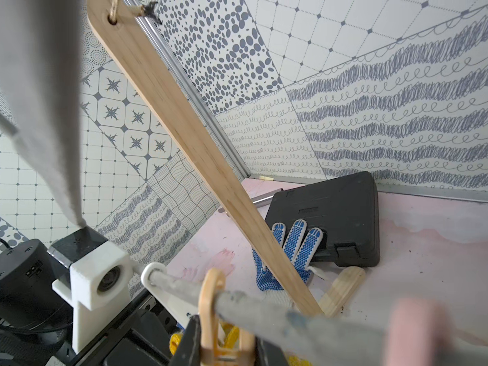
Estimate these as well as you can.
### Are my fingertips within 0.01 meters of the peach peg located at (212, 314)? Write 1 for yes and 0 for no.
0

